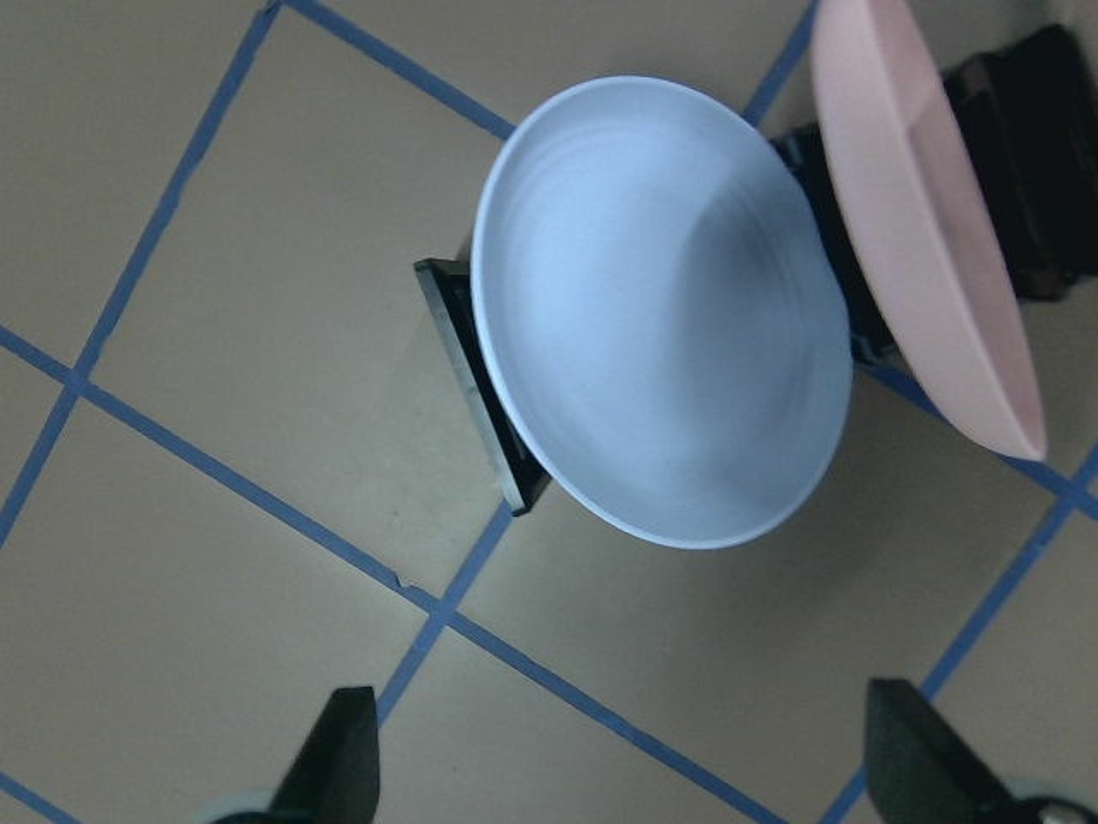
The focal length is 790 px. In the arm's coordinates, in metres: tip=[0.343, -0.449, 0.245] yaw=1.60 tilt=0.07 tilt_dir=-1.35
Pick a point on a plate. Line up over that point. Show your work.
Plate: at (661, 313)
Spot straight below the gripper: (611, 510)
Offset right in the image ≈ 0.024 m
Offset up in the image ≈ 0.078 m
Image right, in the arm's axes = (cos(yaw), sin(yaw)) = (cos(1.60), sin(1.60)) = (-0.029, 1.000)
Image up, in the arm's axes = (-sin(yaw), cos(yaw)) = (-1.000, -0.029)
Move = offset right · image right + offset up · image up = 0.024 · (-0.029, 1.000) + 0.078 · (-1.000, -0.029) = (-0.079, 0.022) m
Target = tip + move = (0.343, -0.449) + (-0.079, 0.022) = (0.264, -0.427) m
Length of the move = √((-0.079)² + 0.022²) = 0.082 m
Lined up already (within 0.02 m)? 0.082 ≥ 0.02, so no
